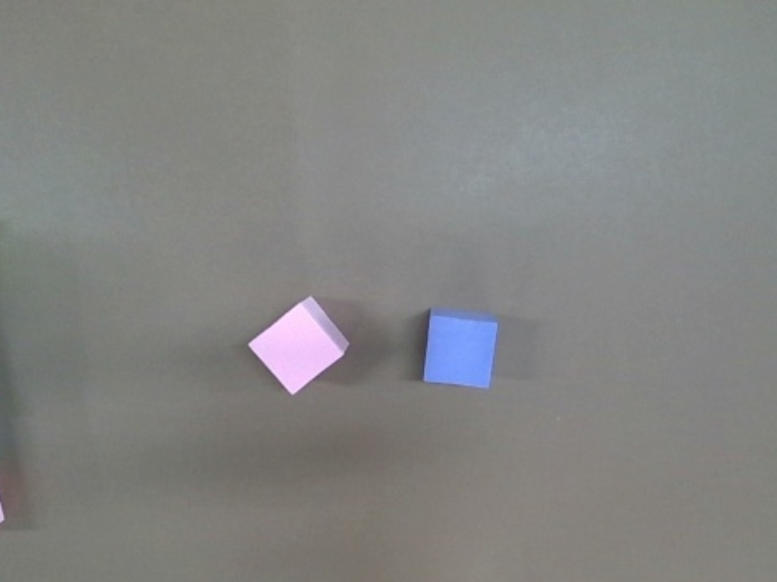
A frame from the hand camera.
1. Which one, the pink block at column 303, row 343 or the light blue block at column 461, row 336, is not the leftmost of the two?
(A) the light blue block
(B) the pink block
A
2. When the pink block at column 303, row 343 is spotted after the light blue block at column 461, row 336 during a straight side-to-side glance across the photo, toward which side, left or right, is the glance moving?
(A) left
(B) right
A
